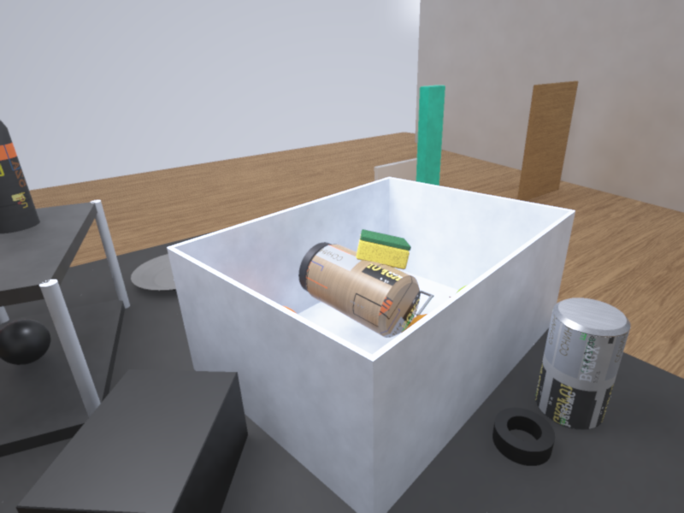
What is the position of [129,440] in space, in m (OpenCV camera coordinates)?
(-0.168, 0.146, 0.333)

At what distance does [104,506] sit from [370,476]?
0.613 feet

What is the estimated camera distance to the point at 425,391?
1.151 ft

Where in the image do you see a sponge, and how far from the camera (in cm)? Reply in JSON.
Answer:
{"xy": [383, 249], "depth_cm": 49.3}

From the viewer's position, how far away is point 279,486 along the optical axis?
0.385m

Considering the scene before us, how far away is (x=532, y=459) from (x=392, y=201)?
0.456m

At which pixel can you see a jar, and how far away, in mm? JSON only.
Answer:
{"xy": [360, 288], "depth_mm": 469}

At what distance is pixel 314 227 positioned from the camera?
0.624 metres

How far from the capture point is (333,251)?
51.8 cm

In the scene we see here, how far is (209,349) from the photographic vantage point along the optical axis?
0.479 meters

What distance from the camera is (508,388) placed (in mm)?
490

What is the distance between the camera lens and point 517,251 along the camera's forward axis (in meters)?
0.428

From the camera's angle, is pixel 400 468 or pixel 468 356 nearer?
pixel 400 468

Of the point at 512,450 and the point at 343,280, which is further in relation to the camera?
the point at 343,280

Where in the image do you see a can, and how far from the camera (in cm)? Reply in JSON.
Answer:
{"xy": [580, 362], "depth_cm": 39.8}

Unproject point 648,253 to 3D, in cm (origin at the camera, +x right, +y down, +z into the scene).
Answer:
(165.6, -1.6, 227.5)

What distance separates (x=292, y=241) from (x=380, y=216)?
0.199 meters

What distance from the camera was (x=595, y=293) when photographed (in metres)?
1.909

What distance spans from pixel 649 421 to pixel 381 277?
1.034 ft

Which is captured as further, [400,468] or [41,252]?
[41,252]
